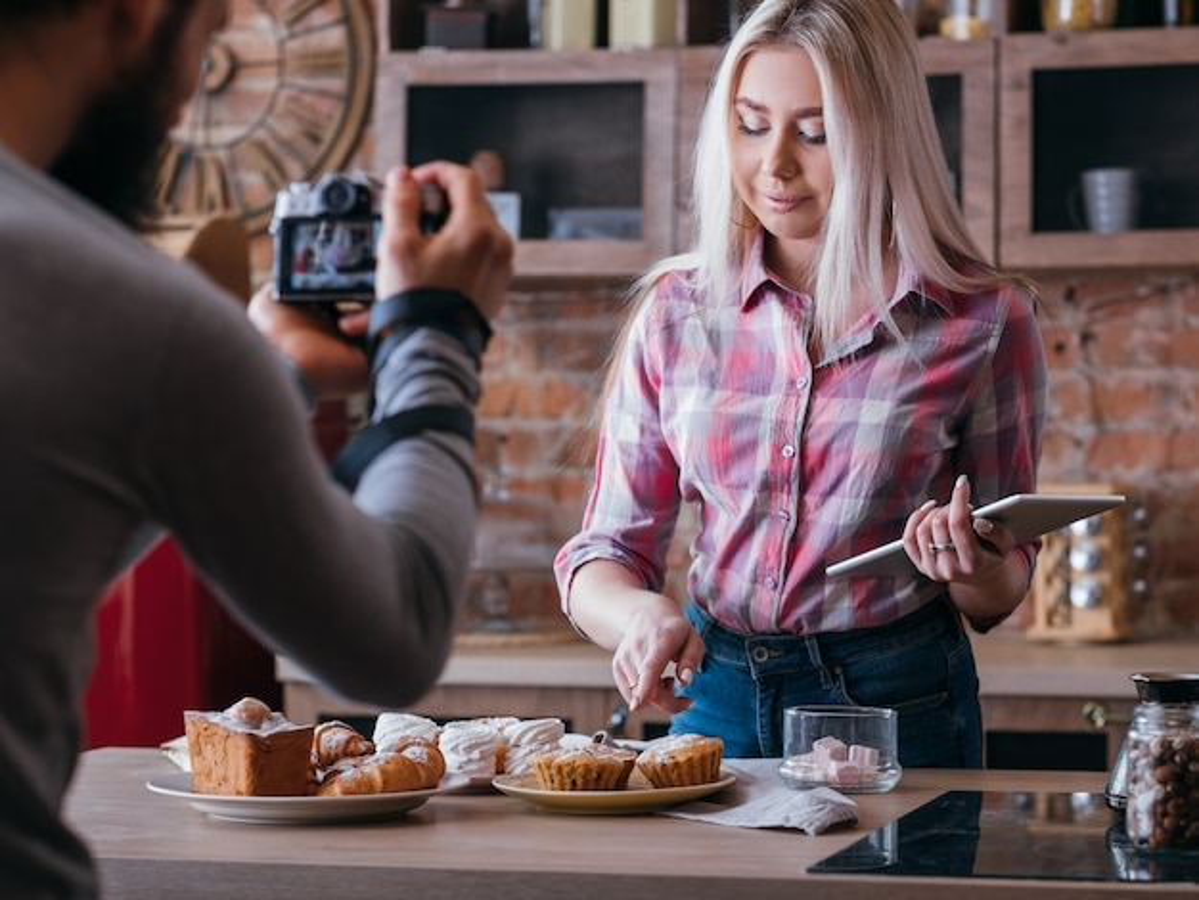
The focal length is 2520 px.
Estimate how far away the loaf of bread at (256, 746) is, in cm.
210.8
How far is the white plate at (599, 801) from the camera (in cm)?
210.9
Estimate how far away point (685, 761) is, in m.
2.146
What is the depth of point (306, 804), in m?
2.071
